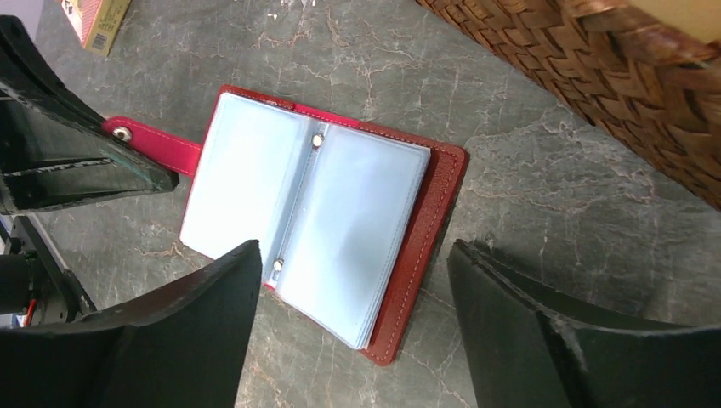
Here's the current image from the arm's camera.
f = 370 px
1. Looking from the camera, on which side of the silver stud at 121,132 would you find the leather at 444,173, right or left?
right
2. To avoid crossing, the arm entering from the image's right edge should take which object, the silver stud at 121,132 or the leather at 444,173?
the leather
